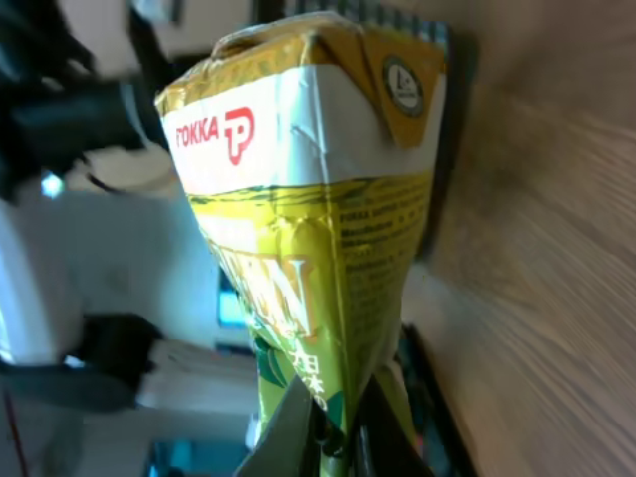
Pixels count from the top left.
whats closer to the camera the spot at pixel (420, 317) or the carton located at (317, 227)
The carton located at (317, 227), by the look of it.
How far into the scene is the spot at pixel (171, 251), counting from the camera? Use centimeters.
Maybe 255.1 cm.
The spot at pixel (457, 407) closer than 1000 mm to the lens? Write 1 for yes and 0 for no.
1
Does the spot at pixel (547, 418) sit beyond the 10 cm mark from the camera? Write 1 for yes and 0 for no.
1
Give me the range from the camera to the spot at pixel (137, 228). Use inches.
98.7 in from the camera.
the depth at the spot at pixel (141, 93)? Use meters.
Depth: 0.312 m.
